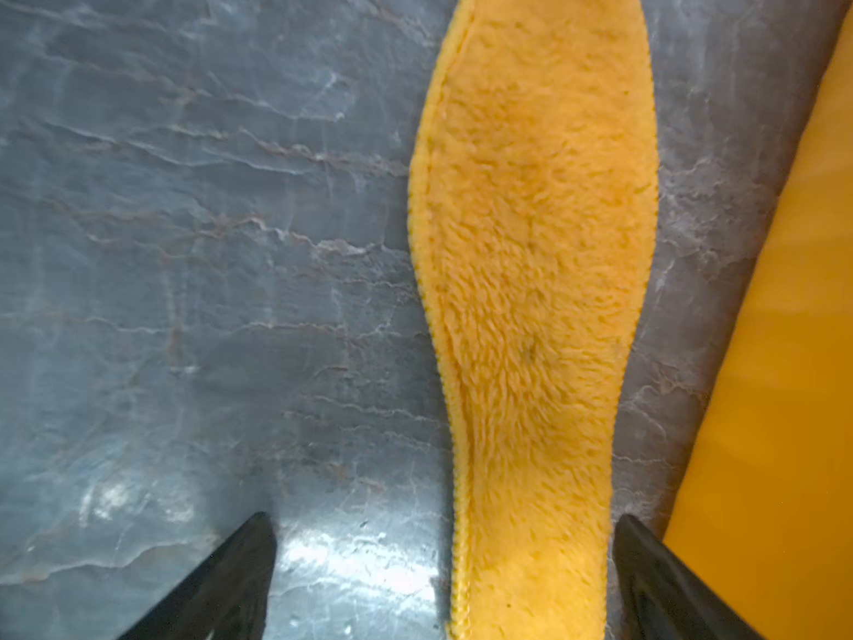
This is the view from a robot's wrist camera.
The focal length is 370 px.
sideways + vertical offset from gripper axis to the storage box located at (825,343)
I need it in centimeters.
10.4cm to the right, 3.8cm up
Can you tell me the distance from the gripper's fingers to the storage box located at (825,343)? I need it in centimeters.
11.4cm
